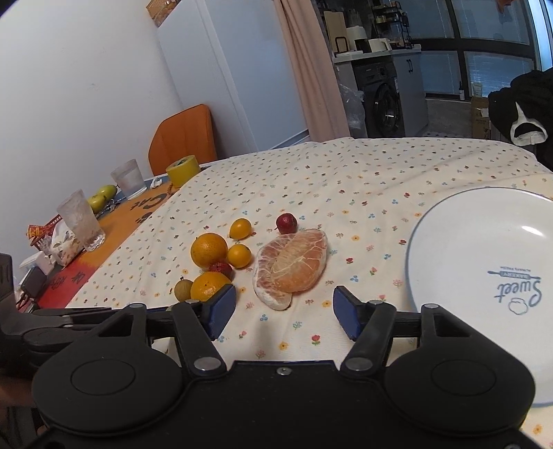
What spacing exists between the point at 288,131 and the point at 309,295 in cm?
106.7

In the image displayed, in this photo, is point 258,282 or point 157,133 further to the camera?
point 157,133

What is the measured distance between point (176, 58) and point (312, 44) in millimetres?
688

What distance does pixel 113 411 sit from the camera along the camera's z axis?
3.3cm

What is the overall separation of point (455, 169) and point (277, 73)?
38.48 inches

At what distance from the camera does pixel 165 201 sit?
1.753 feet

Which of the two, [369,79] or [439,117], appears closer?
[369,79]

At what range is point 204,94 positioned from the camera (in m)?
1.050

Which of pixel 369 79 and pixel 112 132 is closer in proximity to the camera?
pixel 112 132

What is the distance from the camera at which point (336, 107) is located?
1206 mm

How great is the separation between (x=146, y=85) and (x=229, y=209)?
1218 mm

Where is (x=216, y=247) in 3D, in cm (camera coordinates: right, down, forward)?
(-7.2, 2.0, 26.8)

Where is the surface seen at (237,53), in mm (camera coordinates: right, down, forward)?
(-189, -707, 860)

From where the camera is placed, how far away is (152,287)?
284 millimetres

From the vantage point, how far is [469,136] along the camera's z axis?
6.394 feet

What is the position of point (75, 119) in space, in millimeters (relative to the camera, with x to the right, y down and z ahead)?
(-1043, -546, 886)

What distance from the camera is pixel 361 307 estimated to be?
0.100 metres

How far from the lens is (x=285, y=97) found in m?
1.084

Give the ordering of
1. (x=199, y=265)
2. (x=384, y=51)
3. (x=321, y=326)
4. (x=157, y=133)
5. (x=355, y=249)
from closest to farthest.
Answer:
(x=321, y=326) < (x=355, y=249) < (x=199, y=265) < (x=157, y=133) < (x=384, y=51)

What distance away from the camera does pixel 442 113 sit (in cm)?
207.3

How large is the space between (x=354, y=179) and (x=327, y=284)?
0.621 feet

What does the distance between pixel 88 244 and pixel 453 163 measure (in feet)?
2.308

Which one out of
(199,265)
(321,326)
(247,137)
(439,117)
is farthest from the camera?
(439,117)
